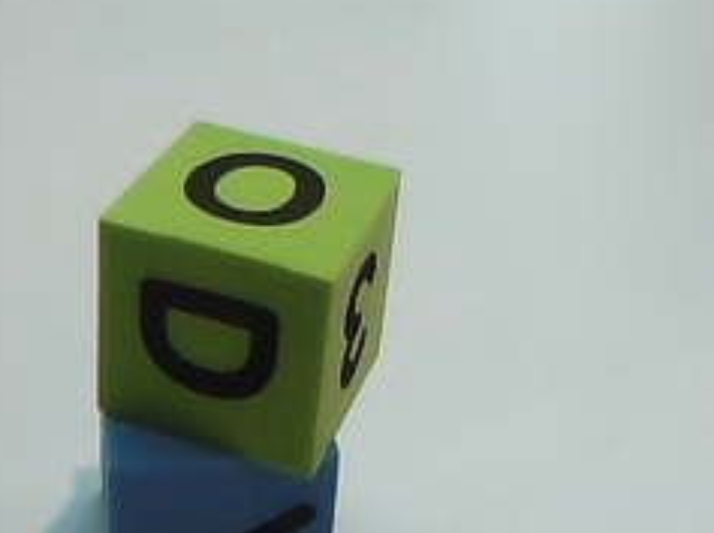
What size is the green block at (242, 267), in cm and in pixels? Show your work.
True span ≈ 6.7 cm
Edge pixels: (203, 440), (272, 141)
Span in the image = sqrt((272 - 203)^2 + (440 - 141)^2) = 307 px
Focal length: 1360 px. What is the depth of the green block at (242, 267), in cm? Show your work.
Depth = focal length * true span / span in the image = 1360 * 6.7 / 307 = 29.7 cm
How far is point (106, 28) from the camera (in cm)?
61.1
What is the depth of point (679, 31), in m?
0.637
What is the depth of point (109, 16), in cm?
62.5
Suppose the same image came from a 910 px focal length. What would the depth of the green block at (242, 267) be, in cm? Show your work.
Depth = focal length * true span / span in the image = 910 * 6.7 / 307 = 19.9 cm
